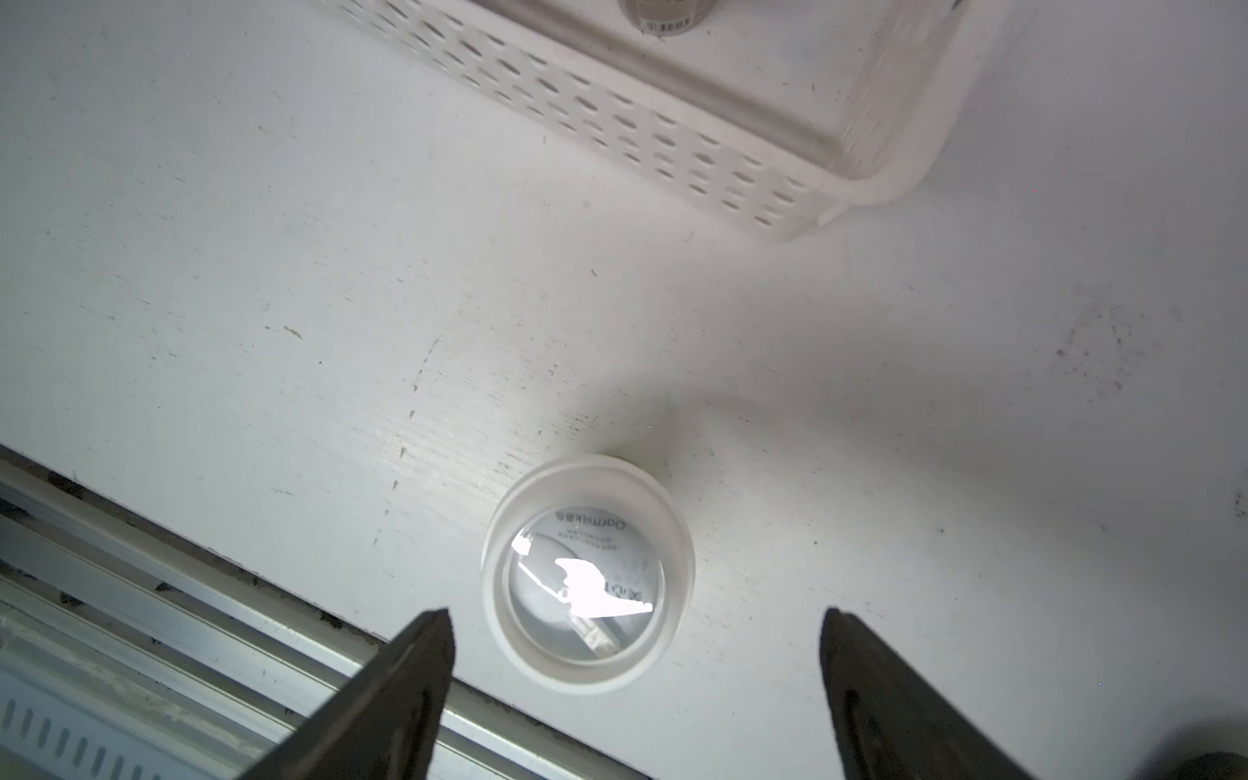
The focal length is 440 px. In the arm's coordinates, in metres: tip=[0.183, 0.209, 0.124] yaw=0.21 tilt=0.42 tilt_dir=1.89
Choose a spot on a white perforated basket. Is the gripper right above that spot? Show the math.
White perforated basket: pixel (782, 155)
Going straight down, the gripper lands at: (637, 549)
Offset right in the picture ≈ 0.039 m
Offset up in the picture ≈ 0.109 m
Picture right, in the arm's axes = (cos(yaw), sin(yaw)) = (cos(0.21), sin(0.21)) = (0.978, 0.208)
Picture up, in the arm's axes = (-sin(yaw), cos(yaw)) = (-0.208, 0.978)
Move = offset right × picture right + offset up × picture up = 0.039 × (0.978, 0.208) + 0.109 × (-0.208, 0.978) = (0.015, 0.115) m
Goal = tip + move = (0.183, 0.209) + (0.015, 0.115) = (0.198, 0.324) m
Length of the move = √(0.015² + 0.115²) = 0.116 m
Lined up (within 0.02 m)? 0.116 ≥ 0.02, so no
